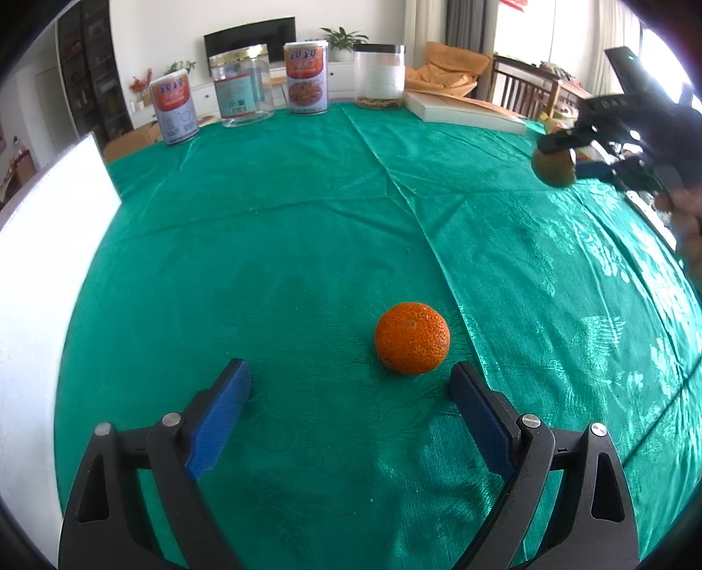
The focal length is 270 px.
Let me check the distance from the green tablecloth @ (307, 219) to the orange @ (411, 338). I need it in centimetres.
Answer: Roughly 11.5 cm in a straight line.
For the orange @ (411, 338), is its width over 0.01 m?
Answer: Yep.
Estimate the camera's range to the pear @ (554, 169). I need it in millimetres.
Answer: It's about 162 mm away.
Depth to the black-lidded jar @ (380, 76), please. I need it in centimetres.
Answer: 31.5 cm, roughly.
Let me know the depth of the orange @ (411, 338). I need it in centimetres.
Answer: 10.2 cm, roughly.
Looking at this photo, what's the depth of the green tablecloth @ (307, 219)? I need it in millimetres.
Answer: It's 179 mm away.
